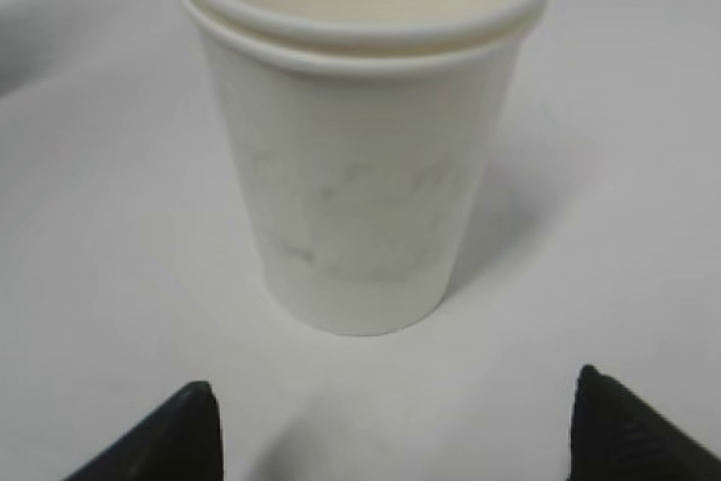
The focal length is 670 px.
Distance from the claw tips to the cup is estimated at 2.3 inches.
